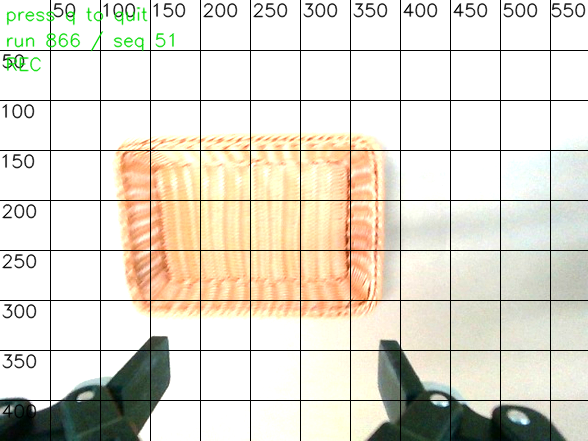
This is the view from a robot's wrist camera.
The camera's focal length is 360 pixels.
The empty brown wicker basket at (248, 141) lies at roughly 443 millimeters from the camera.
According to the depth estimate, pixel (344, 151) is 466 millimeters from the camera.
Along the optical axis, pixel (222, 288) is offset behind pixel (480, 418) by 418 millimeters.
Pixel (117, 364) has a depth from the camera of 562 millimeters.
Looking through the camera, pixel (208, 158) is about 486 millimeters away.
